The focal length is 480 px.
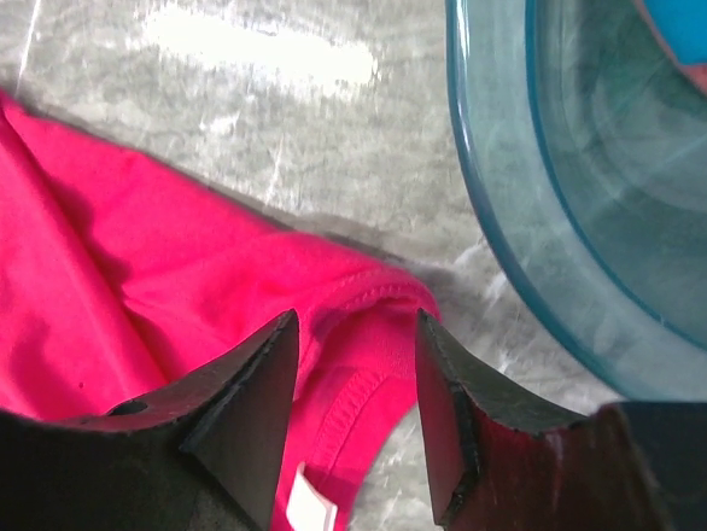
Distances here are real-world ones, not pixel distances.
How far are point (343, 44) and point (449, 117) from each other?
0.045 m

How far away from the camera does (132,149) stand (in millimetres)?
202

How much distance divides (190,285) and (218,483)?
0.120m

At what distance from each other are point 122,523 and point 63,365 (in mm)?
208

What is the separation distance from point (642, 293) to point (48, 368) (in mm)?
257

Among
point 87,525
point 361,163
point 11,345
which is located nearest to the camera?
point 87,525

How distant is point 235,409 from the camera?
0.085m

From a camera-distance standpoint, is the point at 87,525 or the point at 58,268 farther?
the point at 58,268

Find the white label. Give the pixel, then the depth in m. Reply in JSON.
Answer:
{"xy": [310, 509], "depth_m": 0.201}

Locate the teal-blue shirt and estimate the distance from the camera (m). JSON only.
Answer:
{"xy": [700, 15], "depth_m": 0.099}

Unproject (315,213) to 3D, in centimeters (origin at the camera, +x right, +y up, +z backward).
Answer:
(-1.5, 2.0, -18.5)

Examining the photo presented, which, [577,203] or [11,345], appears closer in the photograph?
[577,203]

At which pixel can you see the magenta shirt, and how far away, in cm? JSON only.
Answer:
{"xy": [109, 256], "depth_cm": 20.6}

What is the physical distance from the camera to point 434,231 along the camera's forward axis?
0.174m

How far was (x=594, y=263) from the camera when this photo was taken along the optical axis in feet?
0.523

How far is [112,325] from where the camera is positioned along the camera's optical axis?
0.667ft

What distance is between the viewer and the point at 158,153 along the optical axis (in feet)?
0.653

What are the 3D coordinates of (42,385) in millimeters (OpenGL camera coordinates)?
(-147, -57, -228)

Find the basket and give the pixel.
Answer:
(507,220)

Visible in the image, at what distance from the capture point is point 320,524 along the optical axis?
197 millimetres

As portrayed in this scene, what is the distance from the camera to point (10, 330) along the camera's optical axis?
22.8cm
